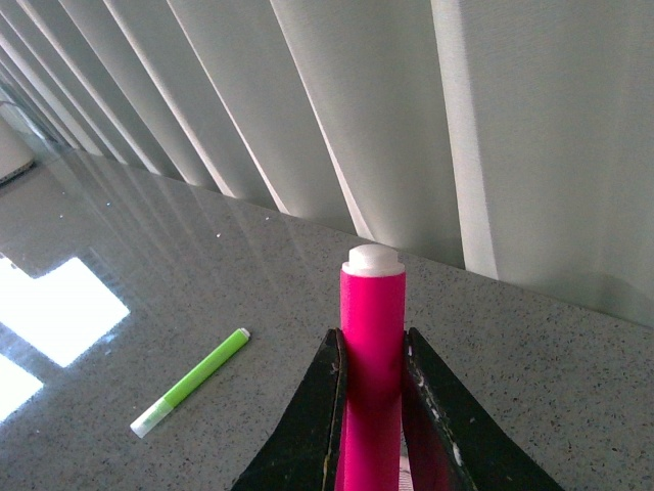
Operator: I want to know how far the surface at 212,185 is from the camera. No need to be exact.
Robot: approximately 29 inches
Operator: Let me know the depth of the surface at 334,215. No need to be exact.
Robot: approximately 22 inches
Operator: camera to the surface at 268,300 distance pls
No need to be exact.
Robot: approximately 19 inches
